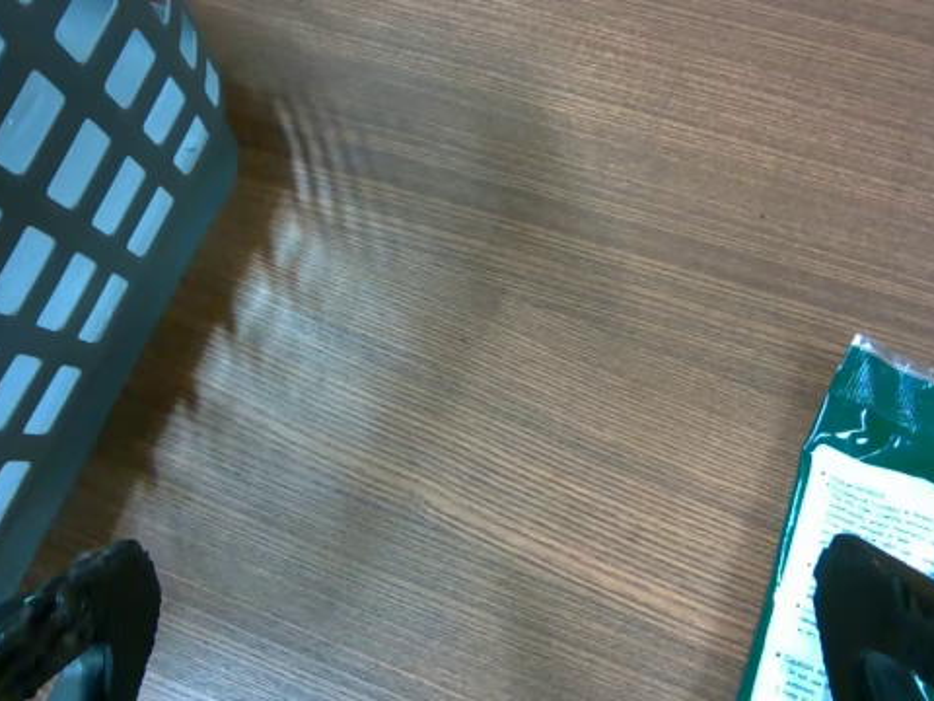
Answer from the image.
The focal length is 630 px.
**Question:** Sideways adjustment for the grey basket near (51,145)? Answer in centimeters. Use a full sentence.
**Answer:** The arm's lateral step to align the jaws with the grey basket near (51,145) is 12.6 cm to the left.

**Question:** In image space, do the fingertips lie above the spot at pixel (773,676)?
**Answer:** Yes.

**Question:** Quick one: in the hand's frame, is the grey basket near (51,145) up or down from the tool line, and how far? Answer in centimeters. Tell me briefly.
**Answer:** You'd move 4.6 cm up.

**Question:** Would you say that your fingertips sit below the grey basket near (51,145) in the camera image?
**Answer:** Yes.

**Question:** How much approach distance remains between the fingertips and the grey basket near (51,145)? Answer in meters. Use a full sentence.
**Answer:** Measured along the approach axis, the fingertips are short of the grey basket near (51,145) by 0.118 m.

